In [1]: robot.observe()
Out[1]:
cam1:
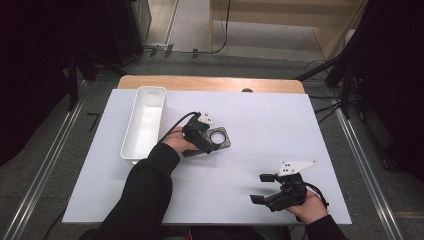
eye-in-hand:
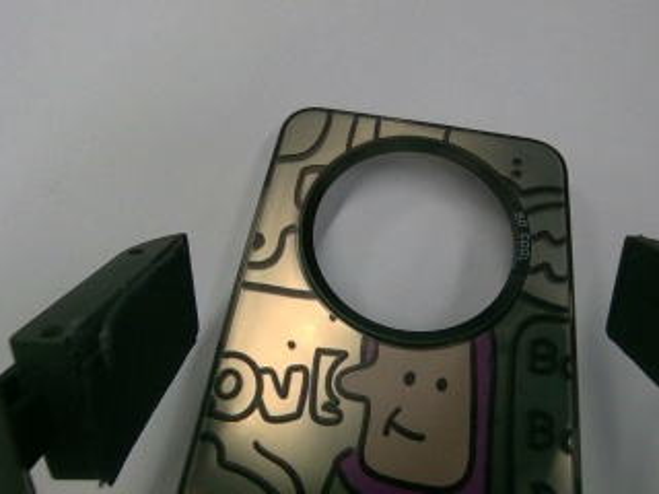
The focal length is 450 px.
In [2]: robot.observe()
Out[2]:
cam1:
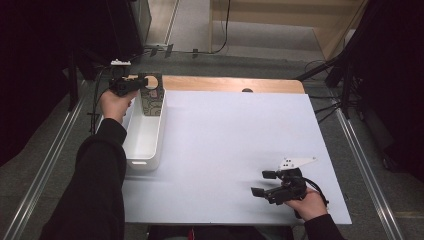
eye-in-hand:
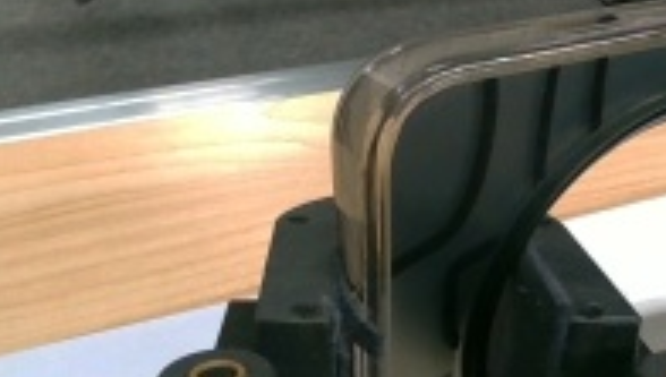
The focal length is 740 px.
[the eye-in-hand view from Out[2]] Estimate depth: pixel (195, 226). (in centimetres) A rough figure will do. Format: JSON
{"value_cm": 27}
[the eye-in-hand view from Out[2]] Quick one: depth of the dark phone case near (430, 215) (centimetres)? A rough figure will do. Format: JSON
{"value_cm": 7}
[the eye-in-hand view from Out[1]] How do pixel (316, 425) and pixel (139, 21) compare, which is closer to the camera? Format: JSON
{"value": "pixel (316, 425)"}
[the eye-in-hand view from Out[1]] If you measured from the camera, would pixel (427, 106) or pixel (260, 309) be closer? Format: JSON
{"value": "pixel (260, 309)"}
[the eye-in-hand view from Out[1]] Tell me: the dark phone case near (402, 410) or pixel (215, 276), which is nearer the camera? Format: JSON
{"value": "dark phone case near (402, 410)"}
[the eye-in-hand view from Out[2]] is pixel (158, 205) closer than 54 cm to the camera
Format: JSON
{"value": true}
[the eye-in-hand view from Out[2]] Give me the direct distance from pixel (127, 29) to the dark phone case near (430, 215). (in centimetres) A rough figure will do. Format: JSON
{"value_cm": 137}
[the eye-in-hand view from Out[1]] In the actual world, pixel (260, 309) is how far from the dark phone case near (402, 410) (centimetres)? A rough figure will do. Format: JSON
{"value_cm": 4}
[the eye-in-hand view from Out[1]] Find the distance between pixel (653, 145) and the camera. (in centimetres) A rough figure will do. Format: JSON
{"value_cm": 13}
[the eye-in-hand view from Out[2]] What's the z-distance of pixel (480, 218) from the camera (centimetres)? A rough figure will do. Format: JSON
{"value_cm": 7}
